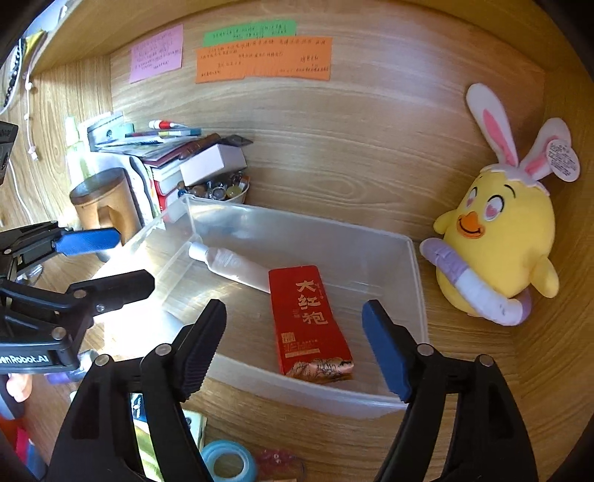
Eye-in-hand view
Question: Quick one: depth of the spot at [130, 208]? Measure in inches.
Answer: 9.9

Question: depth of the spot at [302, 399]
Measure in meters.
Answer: 0.122

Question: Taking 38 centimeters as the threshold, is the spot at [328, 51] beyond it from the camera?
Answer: no

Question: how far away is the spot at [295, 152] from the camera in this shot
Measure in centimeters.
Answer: 30.8

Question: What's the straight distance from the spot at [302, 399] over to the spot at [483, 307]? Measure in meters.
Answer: 0.171

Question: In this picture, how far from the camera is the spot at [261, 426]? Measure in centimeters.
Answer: 13.5

